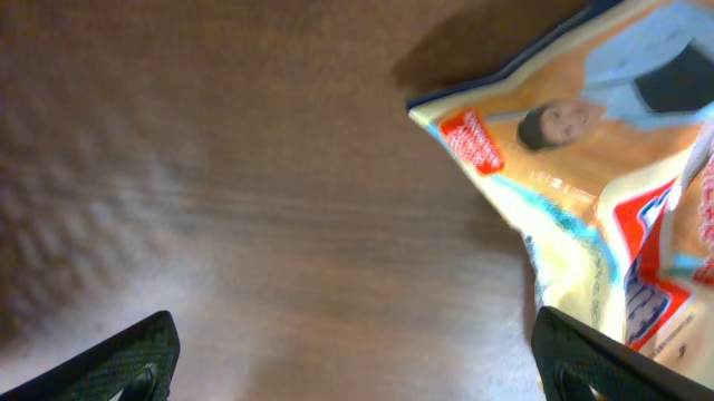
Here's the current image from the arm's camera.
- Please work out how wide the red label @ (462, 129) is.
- Approx. 0.6 inches
